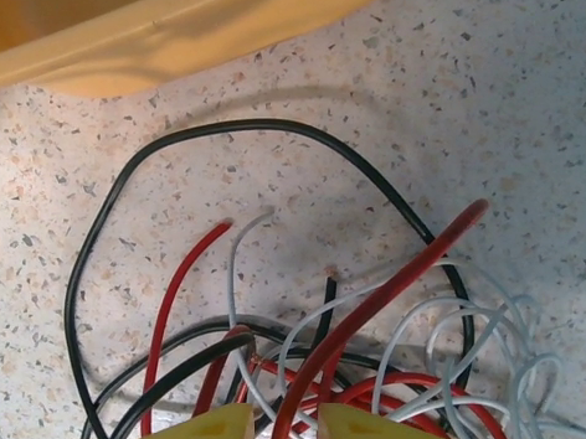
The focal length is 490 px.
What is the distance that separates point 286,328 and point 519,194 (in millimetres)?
82

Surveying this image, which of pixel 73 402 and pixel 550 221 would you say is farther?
pixel 73 402

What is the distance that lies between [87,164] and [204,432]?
0.399 ft

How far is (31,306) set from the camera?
0.570 feet

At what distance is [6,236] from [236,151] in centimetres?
9.3

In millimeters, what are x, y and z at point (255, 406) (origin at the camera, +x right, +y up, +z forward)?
(-13, -62, 156)

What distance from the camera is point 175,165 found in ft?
0.536

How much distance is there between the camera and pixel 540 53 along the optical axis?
14.4cm

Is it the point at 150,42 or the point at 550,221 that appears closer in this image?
the point at 150,42

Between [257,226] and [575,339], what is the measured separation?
0.333 feet

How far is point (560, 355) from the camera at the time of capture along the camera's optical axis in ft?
0.470

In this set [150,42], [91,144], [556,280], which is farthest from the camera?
[91,144]

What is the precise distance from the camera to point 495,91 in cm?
14.6

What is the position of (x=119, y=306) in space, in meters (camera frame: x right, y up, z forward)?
(-0.061, -0.031, 0.168)

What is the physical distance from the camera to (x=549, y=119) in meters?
0.143

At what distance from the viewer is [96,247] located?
6.65 inches

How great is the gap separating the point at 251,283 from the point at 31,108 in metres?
0.101

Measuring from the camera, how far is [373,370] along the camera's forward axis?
0.499 ft

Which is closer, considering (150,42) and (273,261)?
(150,42)

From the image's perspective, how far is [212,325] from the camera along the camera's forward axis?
6.26 inches

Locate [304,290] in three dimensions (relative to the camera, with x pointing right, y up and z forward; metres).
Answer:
(0.004, -0.023, 0.156)

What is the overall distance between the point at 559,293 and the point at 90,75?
0.469 ft

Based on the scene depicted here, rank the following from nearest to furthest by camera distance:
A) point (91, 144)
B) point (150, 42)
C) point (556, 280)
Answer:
point (150, 42) → point (556, 280) → point (91, 144)
